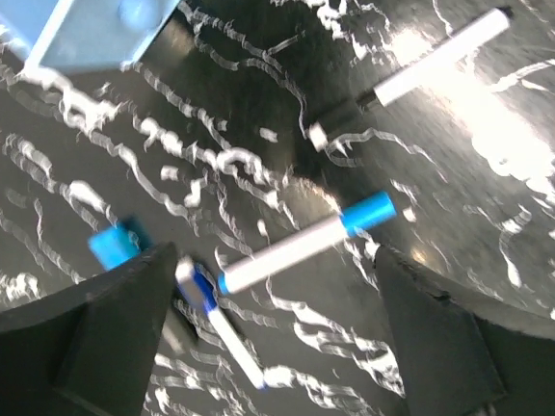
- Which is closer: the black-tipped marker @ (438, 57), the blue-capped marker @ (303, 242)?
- the black-tipped marker
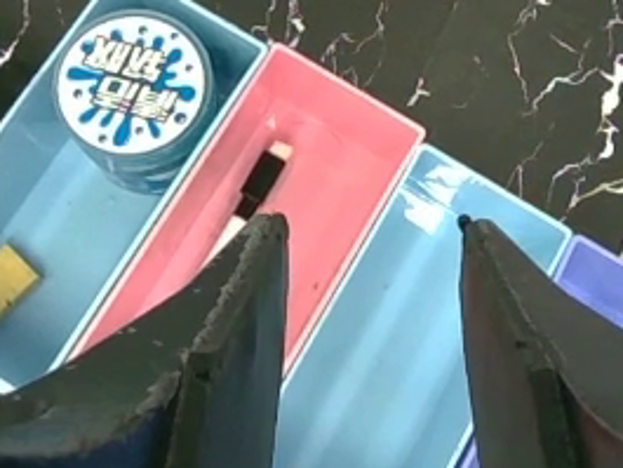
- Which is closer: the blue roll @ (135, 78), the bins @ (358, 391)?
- the blue roll
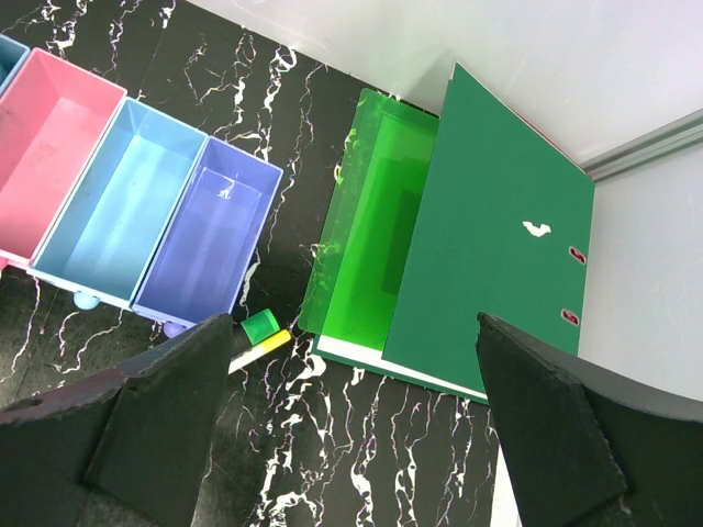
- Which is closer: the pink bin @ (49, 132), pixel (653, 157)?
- the pink bin @ (49, 132)
